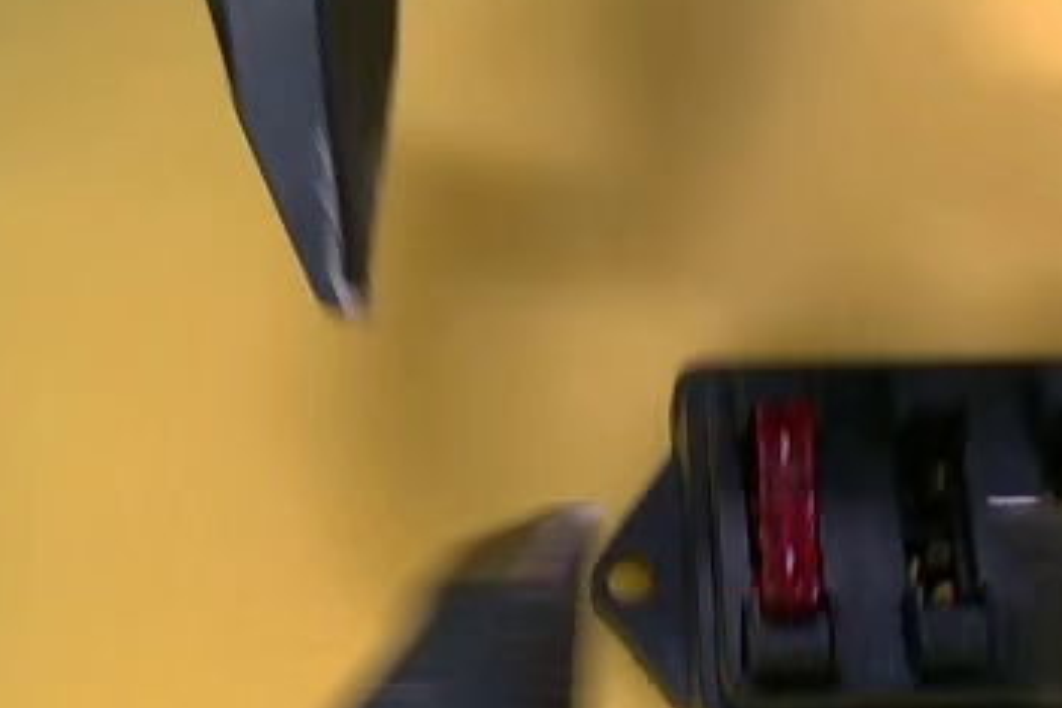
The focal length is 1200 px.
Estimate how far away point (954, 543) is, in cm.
12.1
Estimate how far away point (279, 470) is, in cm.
14.0
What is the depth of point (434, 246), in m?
0.151
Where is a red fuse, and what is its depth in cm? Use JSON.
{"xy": [779, 425], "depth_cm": 12.1}
